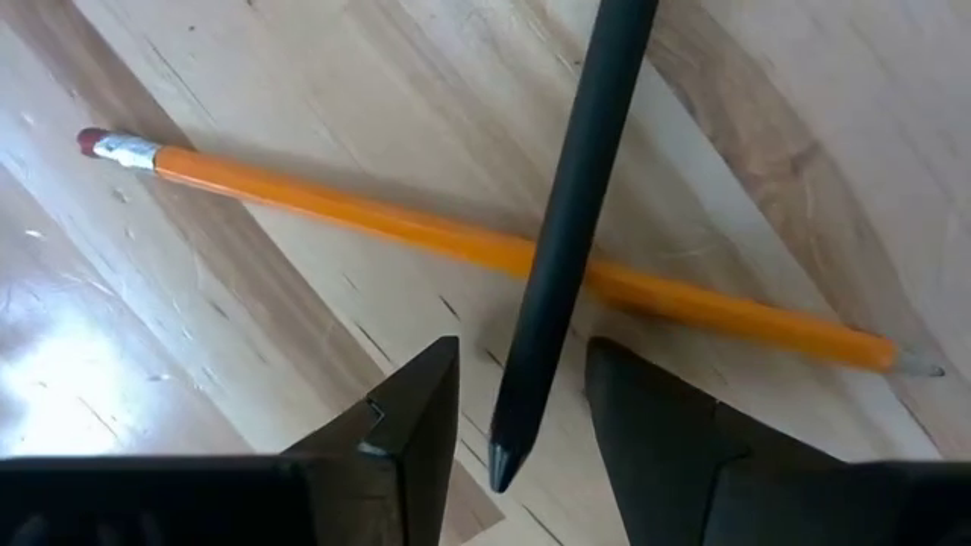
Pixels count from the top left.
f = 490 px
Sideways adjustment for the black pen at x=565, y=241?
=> 4mm right
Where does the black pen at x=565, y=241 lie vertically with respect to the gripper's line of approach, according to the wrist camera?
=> 30mm up
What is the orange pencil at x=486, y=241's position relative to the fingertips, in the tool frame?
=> 11mm left, then 27mm up, then 2mm forward
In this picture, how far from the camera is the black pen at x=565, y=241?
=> approximately 91mm
